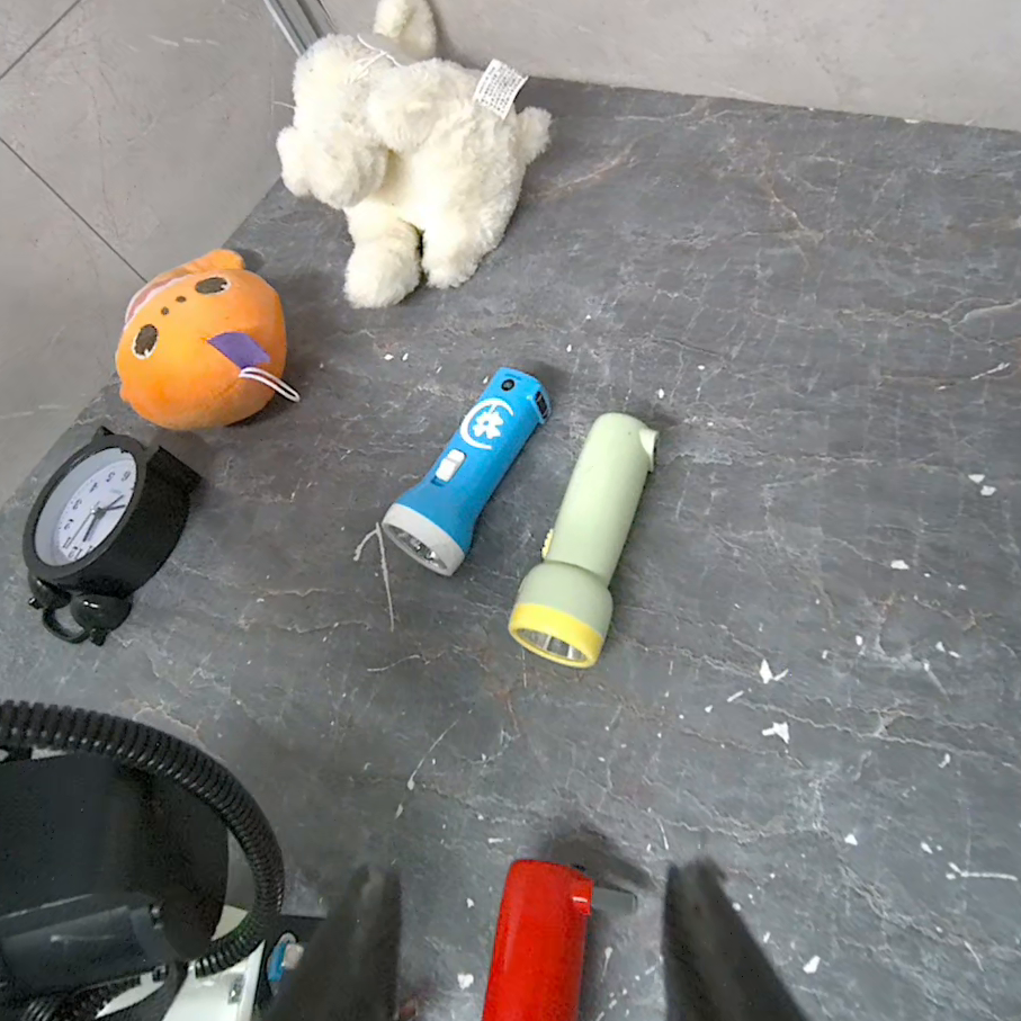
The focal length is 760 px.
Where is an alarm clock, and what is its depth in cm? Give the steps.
Position in the image: (109, 515)
Edges: (40, 617), (156, 446)
Apparent size = √((156 − 40)² + (617 − 446)²) = 207 px
True size ≈ 14.3 cm
Distance = focal length × true size ÷ apparent size = 760 × 14.3 ÷ 207 = 52.5 cm
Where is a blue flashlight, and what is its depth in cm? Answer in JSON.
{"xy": [432, 520], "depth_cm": 39.5}
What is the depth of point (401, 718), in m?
0.394
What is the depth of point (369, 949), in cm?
7.7
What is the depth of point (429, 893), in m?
0.348
